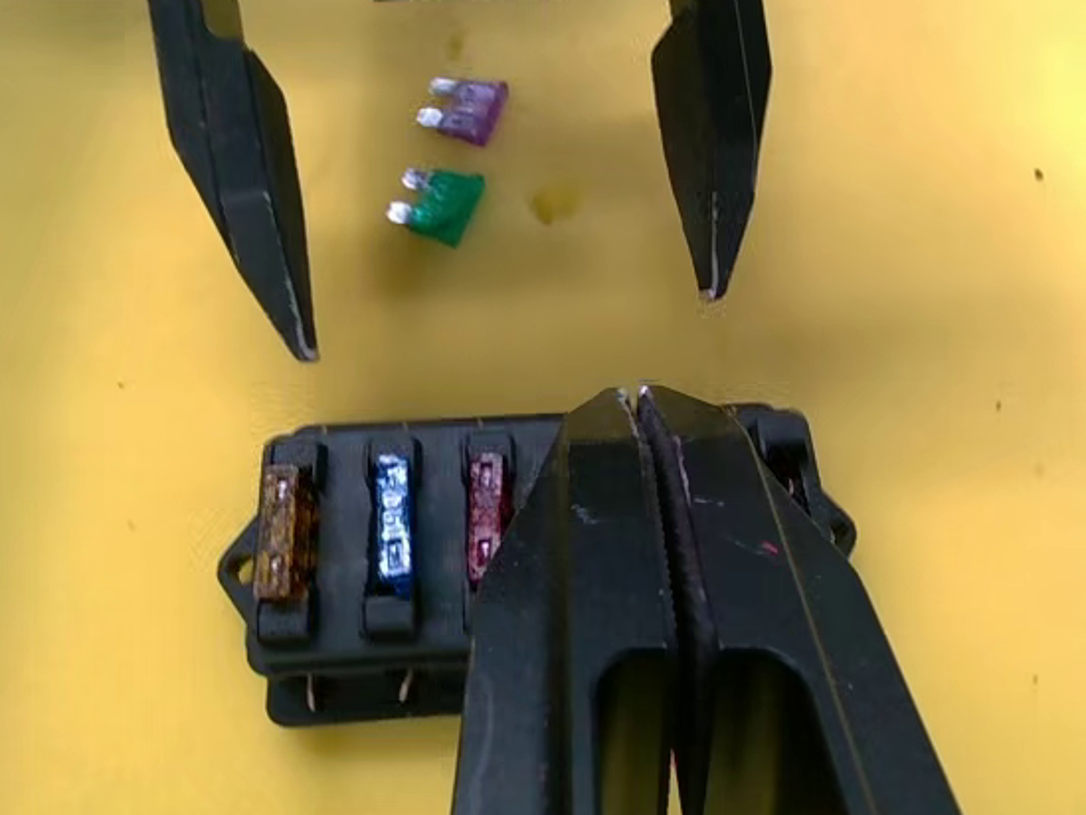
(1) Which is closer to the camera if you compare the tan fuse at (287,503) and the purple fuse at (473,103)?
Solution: the tan fuse
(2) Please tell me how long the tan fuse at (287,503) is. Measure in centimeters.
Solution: approximately 2 cm
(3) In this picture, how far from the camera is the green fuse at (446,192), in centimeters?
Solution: approximately 17 cm
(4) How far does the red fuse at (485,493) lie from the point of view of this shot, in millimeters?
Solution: approximately 113 mm
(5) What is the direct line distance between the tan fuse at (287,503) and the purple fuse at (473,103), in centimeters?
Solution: approximately 11 cm
